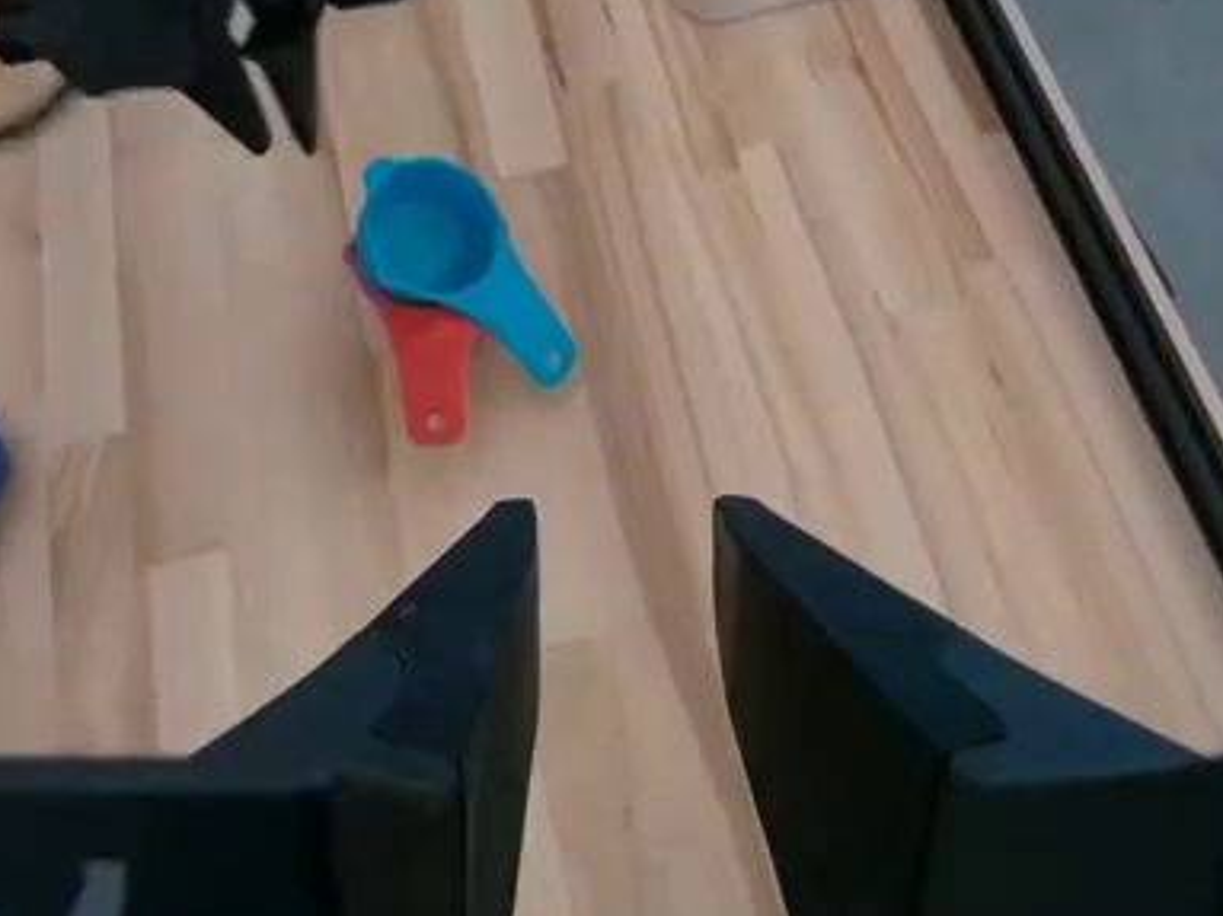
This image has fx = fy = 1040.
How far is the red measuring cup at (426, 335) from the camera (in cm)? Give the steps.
Actual size: about 4.2 cm
Opposite edges: (391, 348), (472, 320)
Size in pixels = sqrt((472 - 391)^2 + (348 - 320)^2) = 86 px
Depth = focal length * actual size / size in pixels = 1040 * 4.2 / 86 = 50.8 cm
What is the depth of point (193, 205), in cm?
62.6
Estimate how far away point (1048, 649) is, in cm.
49.7
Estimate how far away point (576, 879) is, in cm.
47.3
